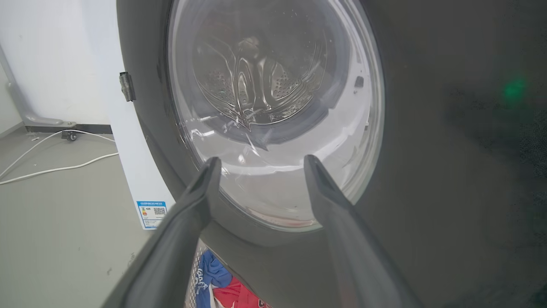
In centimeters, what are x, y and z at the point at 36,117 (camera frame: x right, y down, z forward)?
(-109.1, -13.9, 91.8)

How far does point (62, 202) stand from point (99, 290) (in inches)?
14.87

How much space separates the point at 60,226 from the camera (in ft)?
1.966

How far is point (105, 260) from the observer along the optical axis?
1.763 ft

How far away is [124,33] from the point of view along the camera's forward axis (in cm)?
30.2

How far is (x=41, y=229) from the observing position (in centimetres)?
57.9

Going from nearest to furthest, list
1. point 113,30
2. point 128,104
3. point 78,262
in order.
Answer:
point 113,30 < point 128,104 < point 78,262

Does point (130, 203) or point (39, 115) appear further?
point (39, 115)

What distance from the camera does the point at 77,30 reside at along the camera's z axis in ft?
2.502

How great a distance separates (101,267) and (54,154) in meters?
0.661

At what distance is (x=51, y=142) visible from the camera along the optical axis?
925 mm

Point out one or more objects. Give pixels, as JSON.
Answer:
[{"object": "door", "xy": [427, 149]}]

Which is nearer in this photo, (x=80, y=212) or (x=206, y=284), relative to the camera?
(x=206, y=284)

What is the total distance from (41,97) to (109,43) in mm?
936

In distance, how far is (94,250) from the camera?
55.5 centimetres

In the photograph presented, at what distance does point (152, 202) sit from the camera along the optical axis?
53.9cm

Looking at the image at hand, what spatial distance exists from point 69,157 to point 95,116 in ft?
0.718

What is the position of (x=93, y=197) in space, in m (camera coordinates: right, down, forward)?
(-0.611, 0.171, 0.703)
